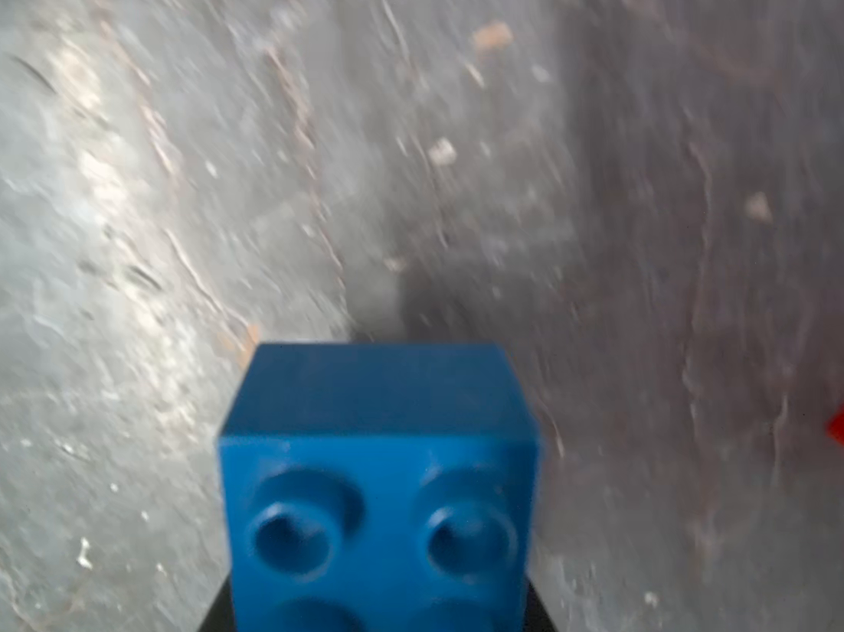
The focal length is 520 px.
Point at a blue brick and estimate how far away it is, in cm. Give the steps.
Position in the image: (379, 444)
Endpoints: (228, 526), (529, 527)
Span in the image = √((529 − 228)² + (527 − 526)²) = 301 px
True span ≈ 3.4 cm
Depth = focal length × true span ÷ span in the image = 520 × 3.4 ÷ 301 = 5.9 cm
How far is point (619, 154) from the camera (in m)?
0.10
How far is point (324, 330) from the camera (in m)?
0.11
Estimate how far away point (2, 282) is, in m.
0.10
